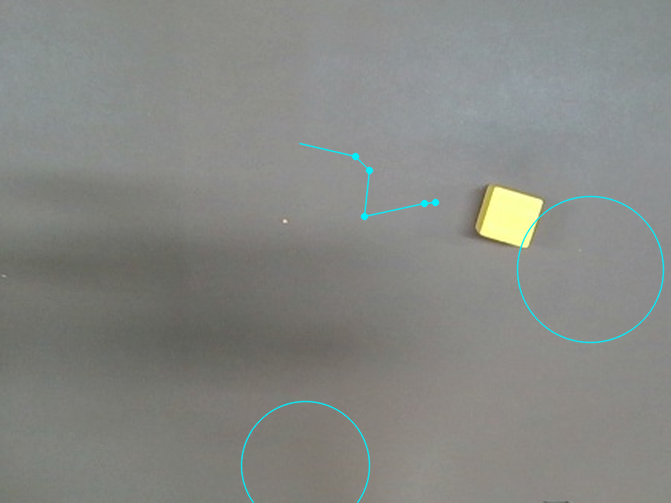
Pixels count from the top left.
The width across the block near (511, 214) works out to 0.06 m.
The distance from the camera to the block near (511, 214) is 0.58 m.
